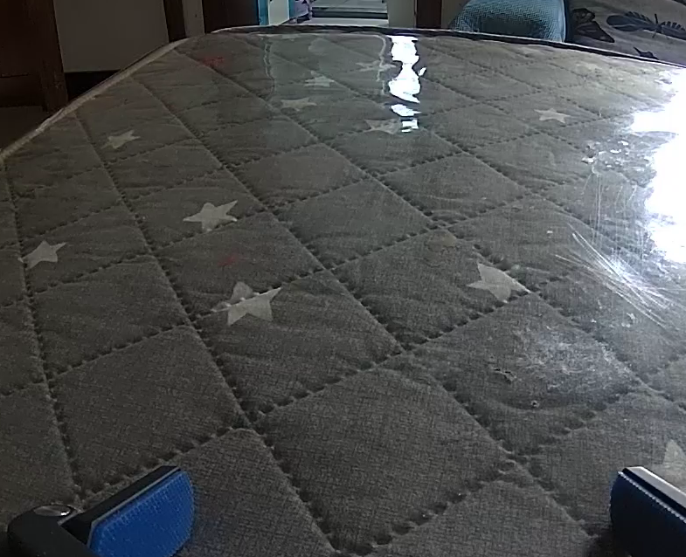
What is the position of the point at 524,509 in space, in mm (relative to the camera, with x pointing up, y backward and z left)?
(-61, -159, -47)

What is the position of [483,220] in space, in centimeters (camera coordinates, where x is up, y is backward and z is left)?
(2.6, -27.9, -6.1)

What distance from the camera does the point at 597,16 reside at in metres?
1.567

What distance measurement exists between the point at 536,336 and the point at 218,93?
1.013ft

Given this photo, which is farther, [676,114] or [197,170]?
[676,114]

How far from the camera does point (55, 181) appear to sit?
34.4 centimetres

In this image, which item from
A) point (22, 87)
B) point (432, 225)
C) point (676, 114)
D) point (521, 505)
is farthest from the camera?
point (22, 87)

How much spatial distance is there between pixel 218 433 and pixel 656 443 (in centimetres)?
13.1

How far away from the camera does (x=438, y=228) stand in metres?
0.276

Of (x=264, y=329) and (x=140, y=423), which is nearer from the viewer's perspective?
(x=140, y=423)

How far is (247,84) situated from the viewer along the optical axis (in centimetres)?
44.9

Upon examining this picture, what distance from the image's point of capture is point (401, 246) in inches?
10.42

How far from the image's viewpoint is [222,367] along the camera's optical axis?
8.37 inches

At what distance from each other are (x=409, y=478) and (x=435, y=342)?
2.27 inches

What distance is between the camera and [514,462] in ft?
0.567

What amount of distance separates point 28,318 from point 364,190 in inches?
6.38

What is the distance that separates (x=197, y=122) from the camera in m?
0.396

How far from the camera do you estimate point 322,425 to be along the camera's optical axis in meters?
0.189

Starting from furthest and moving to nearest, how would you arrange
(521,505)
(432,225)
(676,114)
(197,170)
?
(676,114) → (197,170) → (432,225) → (521,505)

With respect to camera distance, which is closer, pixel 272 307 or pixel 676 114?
pixel 272 307

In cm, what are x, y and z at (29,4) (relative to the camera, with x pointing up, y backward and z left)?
(81.2, -164.4, 93.7)

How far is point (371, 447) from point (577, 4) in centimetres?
174.6

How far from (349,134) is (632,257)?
0.581ft
